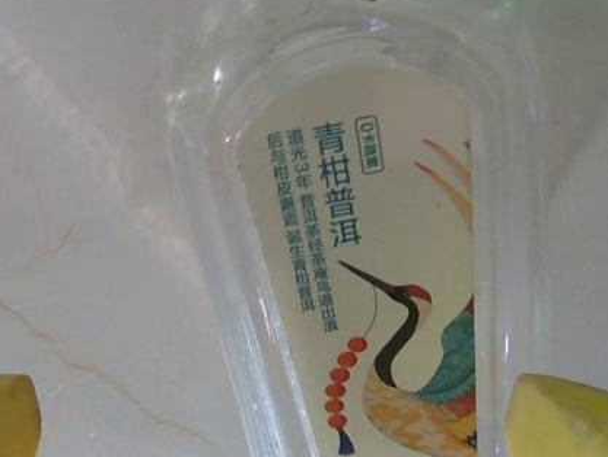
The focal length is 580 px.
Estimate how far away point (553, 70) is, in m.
0.128
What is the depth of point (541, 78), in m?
0.129
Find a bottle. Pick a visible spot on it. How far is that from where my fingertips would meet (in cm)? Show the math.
Where the fingertips would meet: pixel (273, 405), depth ~ 9.4 cm
Bottle: pixel (353, 97), depth ~ 7.7 cm
Forward = object depth - fingertip depth = 7.7 - 9.4 = -1.7 cm
Right of the fingertips ~ 1.0 cm
Down from the fingertips ~ -4.7 cm
Total distance = sqrt(forward**2 + right**2 + down**2) = sqrt((-1.7)**2 + 1.0**2 + (-4.7)**2) = 5.1 cm
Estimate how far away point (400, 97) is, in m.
0.076
